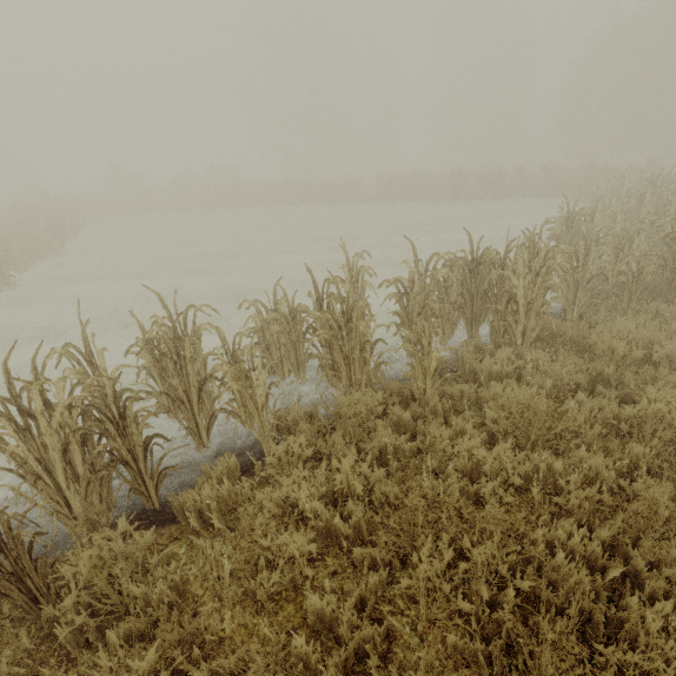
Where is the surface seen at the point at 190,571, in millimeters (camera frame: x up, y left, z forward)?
(-2043, 1282, 3302)

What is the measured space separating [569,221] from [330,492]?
8745 millimetres

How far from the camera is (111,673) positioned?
2.59m

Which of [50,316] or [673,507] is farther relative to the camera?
[50,316]

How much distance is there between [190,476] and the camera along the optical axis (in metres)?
4.46

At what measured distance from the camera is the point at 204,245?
18.9 m

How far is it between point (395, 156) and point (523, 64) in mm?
16629

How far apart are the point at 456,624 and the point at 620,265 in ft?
22.7

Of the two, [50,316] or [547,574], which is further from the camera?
[50,316]

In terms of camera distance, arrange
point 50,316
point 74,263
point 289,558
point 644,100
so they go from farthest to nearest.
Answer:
point 644,100 > point 74,263 > point 50,316 > point 289,558

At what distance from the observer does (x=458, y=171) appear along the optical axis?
2478cm

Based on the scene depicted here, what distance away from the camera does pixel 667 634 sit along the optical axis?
230cm

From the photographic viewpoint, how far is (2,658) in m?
2.50

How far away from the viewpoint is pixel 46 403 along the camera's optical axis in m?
3.47

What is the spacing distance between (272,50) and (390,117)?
1510 cm

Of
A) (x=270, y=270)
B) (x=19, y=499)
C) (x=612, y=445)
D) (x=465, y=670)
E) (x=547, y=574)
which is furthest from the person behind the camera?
(x=270, y=270)

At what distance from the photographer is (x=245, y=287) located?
40.8 feet

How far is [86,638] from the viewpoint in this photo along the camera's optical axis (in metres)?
2.93

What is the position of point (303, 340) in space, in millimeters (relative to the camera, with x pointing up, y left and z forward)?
(-50, 520, 5817)

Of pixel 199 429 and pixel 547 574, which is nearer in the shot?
pixel 547 574

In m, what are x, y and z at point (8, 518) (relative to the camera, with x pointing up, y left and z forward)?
(-1.21, 2.18, 2.58)
